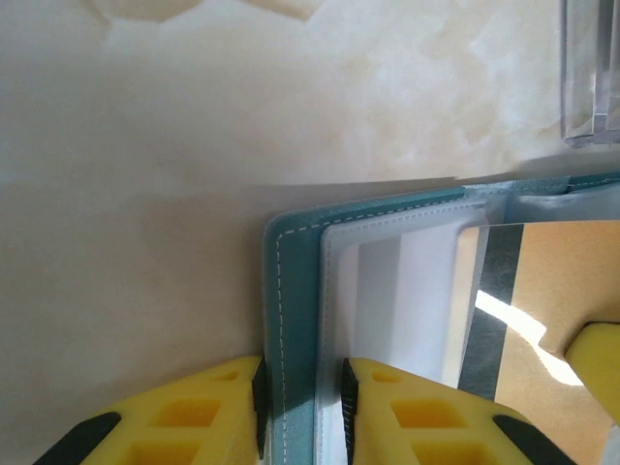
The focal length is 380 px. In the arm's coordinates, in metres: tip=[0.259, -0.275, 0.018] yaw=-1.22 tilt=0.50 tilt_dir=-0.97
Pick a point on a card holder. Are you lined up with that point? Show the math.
Card holder: at (293, 292)
Where the gripper would land: (306, 374)
Gap right in the picture ≈ -0.005 m
Gap up in the picture ≈ 0.026 m
Picture right, in the arm's axes = (cos(yaw), sin(yaw)) = (cos(-1.22), sin(-1.22)) = (0.344, -0.939)
Picture up, in the arm's axes = (-sin(yaw), cos(yaw)) = (0.939, 0.344)
Move = gap right · picture right + gap up · picture up = -0.005 · (0.344, -0.939) + 0.026 · (0.939, 0.344) = (0.023, 0.014) m
Goal = tip + move = (0.259, -0.275) + (0.023, 0.014) = (0.282, -0.261) m
Length of the move = √(0.023² + 0.014²) = 0.027 m
Lined up (within 0.02 m)? 0.027 ≥ 0.02, so no
